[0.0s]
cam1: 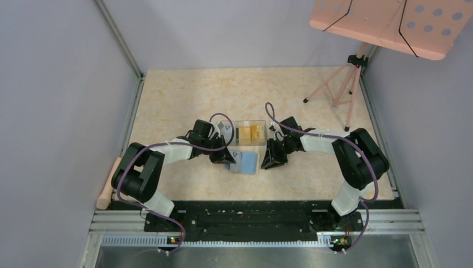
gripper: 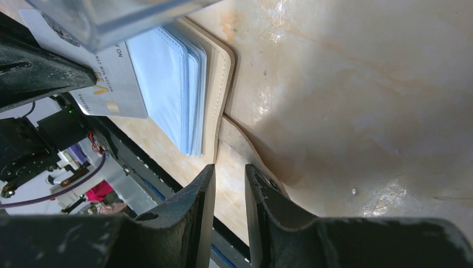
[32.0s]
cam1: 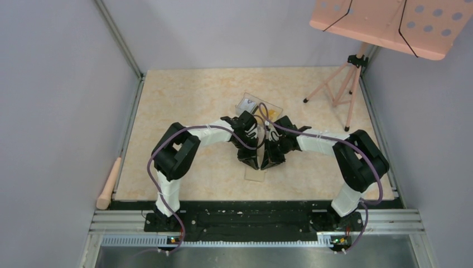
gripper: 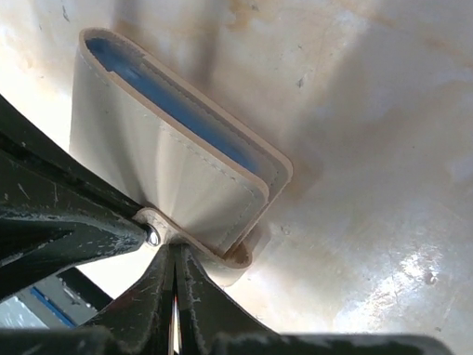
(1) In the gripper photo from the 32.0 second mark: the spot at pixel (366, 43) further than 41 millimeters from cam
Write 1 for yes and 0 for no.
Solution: 1
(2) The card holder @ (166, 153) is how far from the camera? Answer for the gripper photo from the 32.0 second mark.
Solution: 120 millimeters, roughly.
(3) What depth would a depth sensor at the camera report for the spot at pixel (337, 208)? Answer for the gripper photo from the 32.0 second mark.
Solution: 118 millimeters or so.
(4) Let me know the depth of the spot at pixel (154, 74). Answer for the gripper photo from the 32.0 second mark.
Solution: Roughly 123 millimeters.
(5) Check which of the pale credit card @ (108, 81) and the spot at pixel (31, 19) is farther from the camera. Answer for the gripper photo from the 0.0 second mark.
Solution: The pale credit card @ (108, 81).
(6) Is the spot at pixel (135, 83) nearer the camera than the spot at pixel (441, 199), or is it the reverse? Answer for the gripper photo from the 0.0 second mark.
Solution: the spot at pixel (441, 199)
